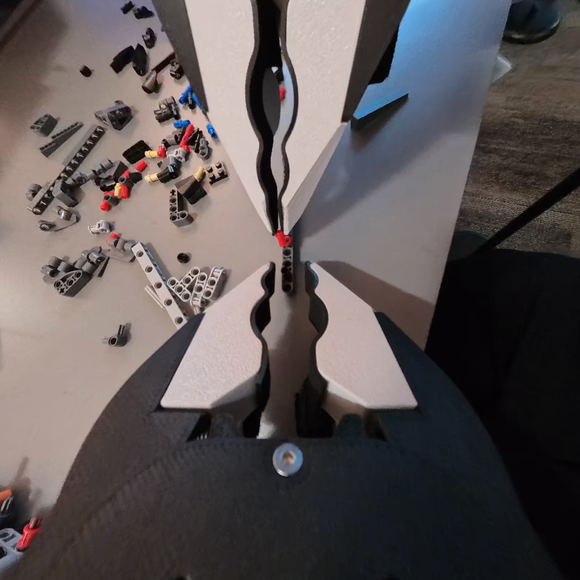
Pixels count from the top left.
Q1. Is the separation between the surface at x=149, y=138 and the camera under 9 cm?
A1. No.

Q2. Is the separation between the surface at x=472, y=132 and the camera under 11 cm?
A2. No.

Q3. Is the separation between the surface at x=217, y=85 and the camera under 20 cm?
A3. Yes.

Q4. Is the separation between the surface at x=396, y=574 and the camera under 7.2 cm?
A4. Yes.

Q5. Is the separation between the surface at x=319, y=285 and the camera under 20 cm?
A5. Yes.

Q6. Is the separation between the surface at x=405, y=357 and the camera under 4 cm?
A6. No.

